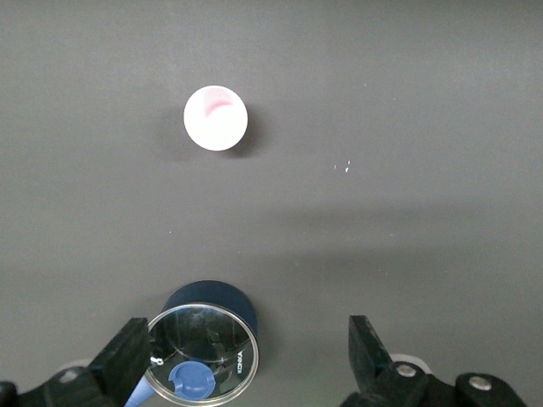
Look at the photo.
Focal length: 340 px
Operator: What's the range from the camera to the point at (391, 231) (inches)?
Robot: I'd estimate 20.9 in.
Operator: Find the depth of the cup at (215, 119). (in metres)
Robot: Estimated at 0.485 m.
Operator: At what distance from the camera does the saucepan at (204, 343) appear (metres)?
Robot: Looks like 0.500 m.
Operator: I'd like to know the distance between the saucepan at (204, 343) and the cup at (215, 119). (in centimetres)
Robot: Estimated: 32.7 cm.
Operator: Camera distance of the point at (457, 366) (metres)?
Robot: Estimated at 0.586 m.
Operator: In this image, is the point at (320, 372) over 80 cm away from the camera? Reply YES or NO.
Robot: NO
